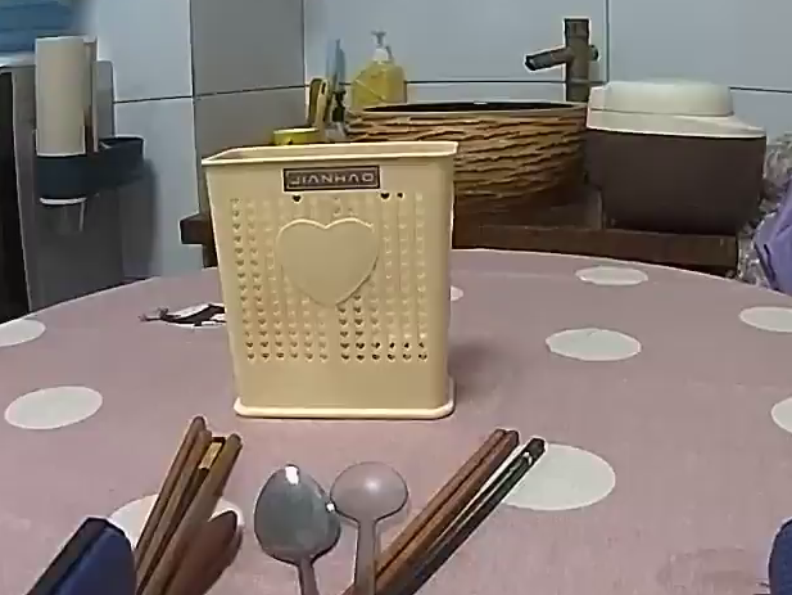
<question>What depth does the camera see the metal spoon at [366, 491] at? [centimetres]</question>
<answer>35.8 cm.</answer>
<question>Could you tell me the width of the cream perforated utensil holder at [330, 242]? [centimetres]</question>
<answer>12.9 cm.</answer>
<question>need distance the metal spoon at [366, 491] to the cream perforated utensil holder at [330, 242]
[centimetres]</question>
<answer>14.2 cm.</answer>
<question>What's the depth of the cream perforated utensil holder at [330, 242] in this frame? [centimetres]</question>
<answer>42.9 cm.</answer>
